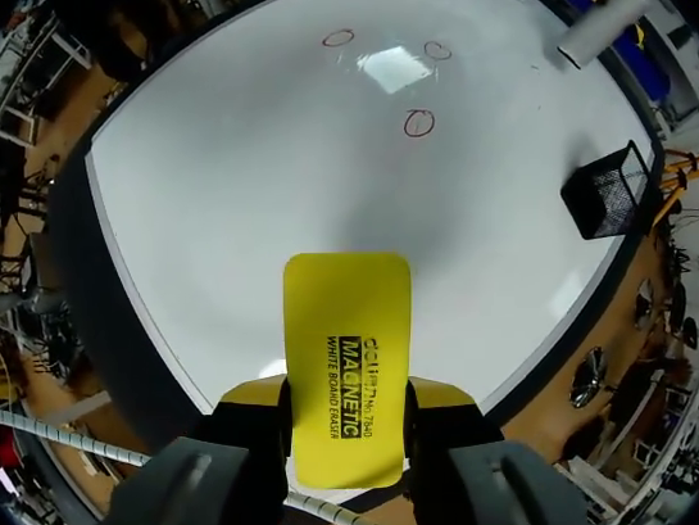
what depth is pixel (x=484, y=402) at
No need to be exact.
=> 9 in.
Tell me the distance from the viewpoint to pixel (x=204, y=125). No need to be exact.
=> 9 in.
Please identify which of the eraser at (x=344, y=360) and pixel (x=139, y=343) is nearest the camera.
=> The eraser at (x=344, y=360).
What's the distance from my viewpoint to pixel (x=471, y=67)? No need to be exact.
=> 9 in.
